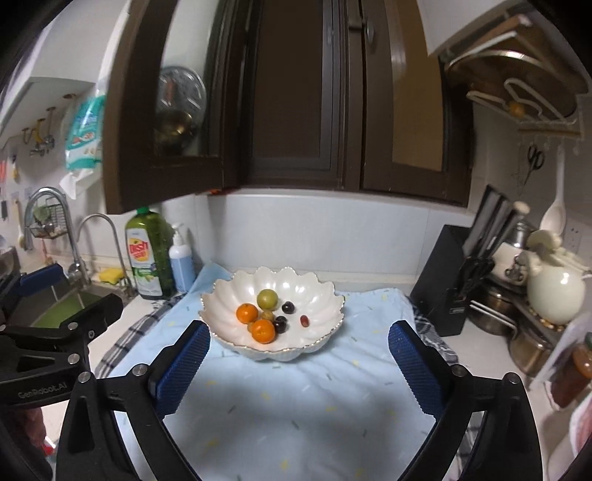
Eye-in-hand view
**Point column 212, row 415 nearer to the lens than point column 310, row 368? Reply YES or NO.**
YES

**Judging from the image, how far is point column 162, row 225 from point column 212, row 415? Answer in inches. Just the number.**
17

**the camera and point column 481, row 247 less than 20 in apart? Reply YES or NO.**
YES

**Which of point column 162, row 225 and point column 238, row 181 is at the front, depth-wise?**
point column 162, row 225

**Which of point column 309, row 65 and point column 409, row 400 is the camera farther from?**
point column 309, row 65

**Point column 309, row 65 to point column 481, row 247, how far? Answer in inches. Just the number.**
25

